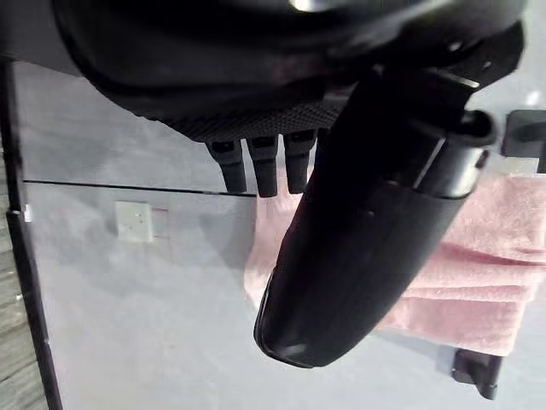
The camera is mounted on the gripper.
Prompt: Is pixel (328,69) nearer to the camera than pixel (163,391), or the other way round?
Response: pixel (328,69)

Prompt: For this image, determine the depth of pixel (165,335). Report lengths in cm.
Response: 57.3

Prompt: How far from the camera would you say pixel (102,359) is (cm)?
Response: 65.9

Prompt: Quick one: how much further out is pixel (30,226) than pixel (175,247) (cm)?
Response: 13.8

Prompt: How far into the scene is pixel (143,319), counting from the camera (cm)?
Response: 58.8

